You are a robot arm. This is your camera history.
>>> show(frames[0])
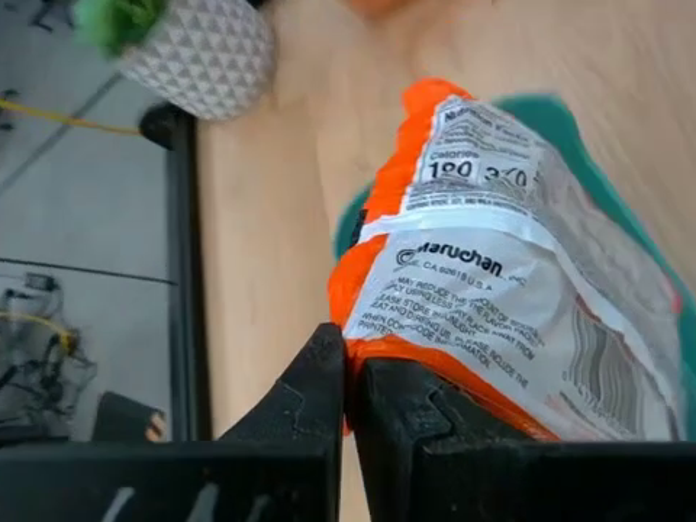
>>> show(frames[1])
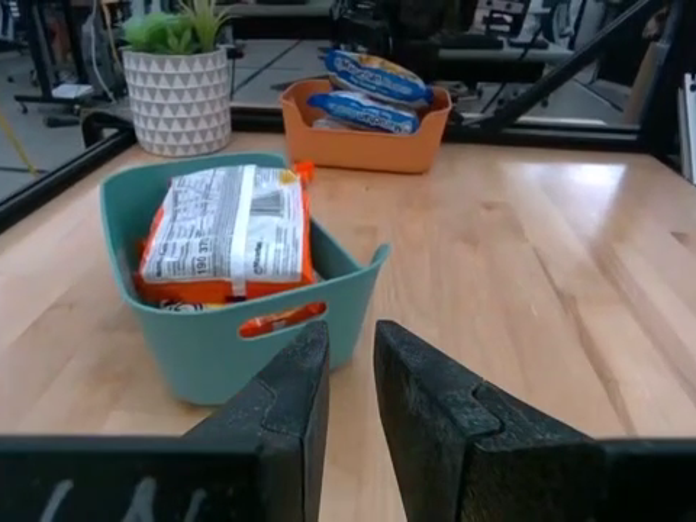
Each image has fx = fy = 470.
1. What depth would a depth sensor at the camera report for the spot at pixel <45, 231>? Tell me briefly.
I'd say 0.428 m.
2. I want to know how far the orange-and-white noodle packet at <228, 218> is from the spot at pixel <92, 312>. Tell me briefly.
Looks like 0.130 m.
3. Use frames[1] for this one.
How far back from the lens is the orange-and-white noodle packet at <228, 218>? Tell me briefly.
Roughly 0.305 m from the viewpoint.
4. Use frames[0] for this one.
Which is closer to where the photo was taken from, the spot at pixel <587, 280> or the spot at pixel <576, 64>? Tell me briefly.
The spot at pixel <587, 280> is closer to the camera.
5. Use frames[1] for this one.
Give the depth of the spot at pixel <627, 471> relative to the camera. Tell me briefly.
It's 0.037 m away.
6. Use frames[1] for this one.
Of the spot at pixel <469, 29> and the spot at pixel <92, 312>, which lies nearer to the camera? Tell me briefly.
The spot at pixel <92, 312> is nearer the lens.
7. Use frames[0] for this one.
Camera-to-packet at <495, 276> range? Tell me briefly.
I'd say 0.103 m.
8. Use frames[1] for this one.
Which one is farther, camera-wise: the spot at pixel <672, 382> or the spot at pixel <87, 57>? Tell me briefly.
My answer is the spot at pixel <87, 57>.
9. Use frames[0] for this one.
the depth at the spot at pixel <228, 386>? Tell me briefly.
Roughly 0.426 m.
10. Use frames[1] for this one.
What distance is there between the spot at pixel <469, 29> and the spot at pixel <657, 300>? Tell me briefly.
Approximately 0.324 m.
